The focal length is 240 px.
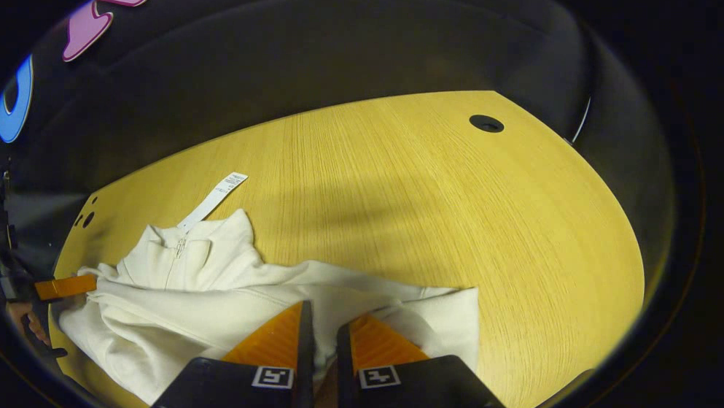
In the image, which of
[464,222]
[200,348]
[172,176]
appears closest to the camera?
[200,348]

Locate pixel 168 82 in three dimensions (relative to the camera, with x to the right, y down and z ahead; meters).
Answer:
(-0.266, -0.205, 0.205)

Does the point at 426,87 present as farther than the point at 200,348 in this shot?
Yes

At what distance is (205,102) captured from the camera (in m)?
0.273

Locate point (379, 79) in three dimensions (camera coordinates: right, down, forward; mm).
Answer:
(38, -235, 345)

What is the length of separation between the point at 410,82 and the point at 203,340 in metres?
0.485

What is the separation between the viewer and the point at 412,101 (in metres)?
0.387

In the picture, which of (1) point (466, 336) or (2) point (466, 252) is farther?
(2) point (466, 252)

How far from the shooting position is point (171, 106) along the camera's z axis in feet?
0.808

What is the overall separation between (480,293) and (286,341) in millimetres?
144

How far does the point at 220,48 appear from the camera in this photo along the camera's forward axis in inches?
7.89

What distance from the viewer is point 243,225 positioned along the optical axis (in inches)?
8.14

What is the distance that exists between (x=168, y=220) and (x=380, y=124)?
345mm

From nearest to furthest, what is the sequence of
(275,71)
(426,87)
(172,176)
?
(275,71), (172,176), (426,87)

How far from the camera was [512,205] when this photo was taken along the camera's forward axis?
21.0 cm

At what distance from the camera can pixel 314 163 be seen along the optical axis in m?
0.282

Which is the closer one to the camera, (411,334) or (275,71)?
(411,334)

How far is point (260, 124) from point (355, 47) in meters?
0.226

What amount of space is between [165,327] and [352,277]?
17.4cm

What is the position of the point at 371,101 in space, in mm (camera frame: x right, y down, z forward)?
(24, -209, 391)

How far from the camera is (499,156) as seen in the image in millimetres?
266

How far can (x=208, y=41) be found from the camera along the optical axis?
0.593 feet

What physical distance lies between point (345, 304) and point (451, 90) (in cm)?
47.1
